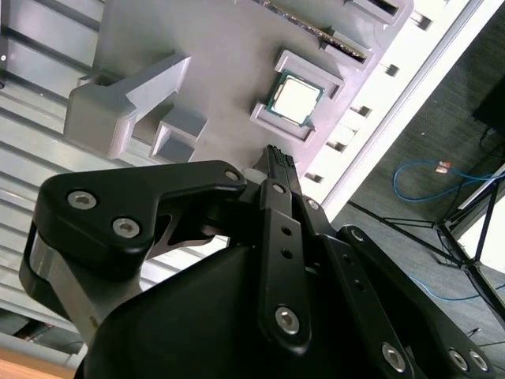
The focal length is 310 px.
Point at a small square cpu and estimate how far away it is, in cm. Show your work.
Pixel: (295, 98)
Endpoints: (274, 89), (313, 109)
Size in the image = √((313 − 274)² + (109 − 89)²) = 44 px
Physical size ≈ 3.7 cm
Depth = focal length × physical size ÷ size in the image = 310 × 3.7 ÷ 44 = 26.1 cm
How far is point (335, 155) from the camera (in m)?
0.307
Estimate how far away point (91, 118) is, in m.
0.148
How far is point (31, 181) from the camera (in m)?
0.349
